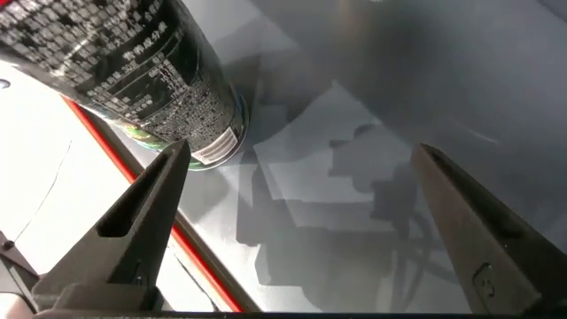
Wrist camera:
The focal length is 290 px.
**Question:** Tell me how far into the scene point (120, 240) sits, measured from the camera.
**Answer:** Maybe 3.0 inches.

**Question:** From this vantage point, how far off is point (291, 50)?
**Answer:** I'd say 8.2 inches.

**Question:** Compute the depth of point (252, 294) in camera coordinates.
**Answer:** Close to 7.2 inches.

